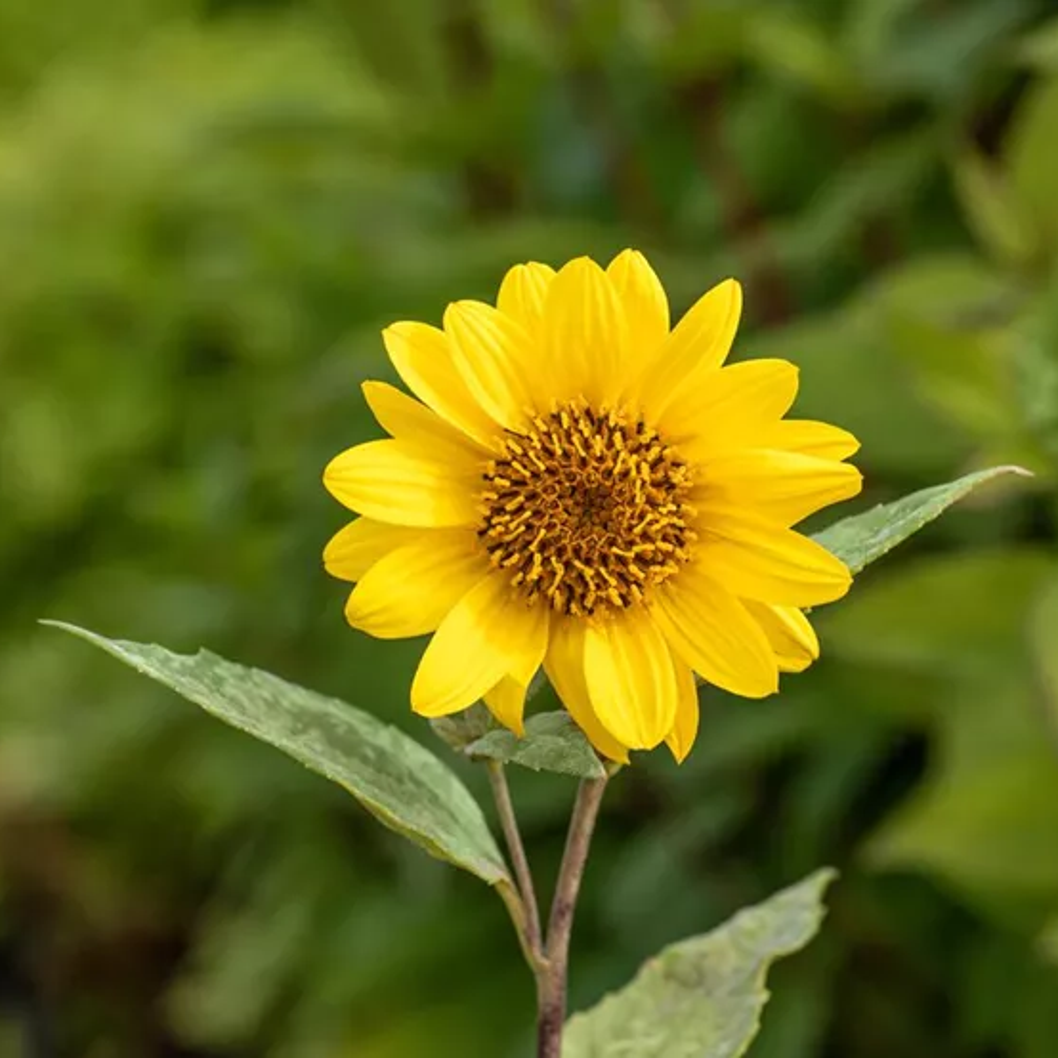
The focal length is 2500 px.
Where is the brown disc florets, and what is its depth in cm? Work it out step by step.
Position in the image: (587, 510)
Endpoints: (484, 476), (690, 545)
Apparent size = sqrt((690 - 484)^2 + (545 - 476)^2) = 217 px
Physical size: about 3.3 cm
Distance from the camera = focal length * physical size / apparent size = 2500 * 3.3 / 217 = 38.0 cm
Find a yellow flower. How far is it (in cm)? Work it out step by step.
Position in the image: (589, 507)
Endpoints: (344, 453), (845, 571)
Apparent size = sqrt((845 - 344)^2 + (571 - 453)^2) = 515 px
Physical size: about 7.6 cm
Distance from the camera = focal length * physical size / apparent size = 2500 * 7.6 / 515 = 36.9 cm
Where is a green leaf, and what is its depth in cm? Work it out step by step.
Position in the image: (331, 747)
Endpoints: (44, 621), (507, 873)
Apparent size = sqrt((507 - 44)^2 + (873 - 621)^2) = 527 px
Physical size: about 7.7 cm
Distance from the camera = focal length * physical size / apparent size = 2500 * 7.7 / 527 = 36.5 cm
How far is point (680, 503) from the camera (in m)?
0.374
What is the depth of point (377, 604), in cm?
35.3
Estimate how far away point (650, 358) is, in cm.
36.8
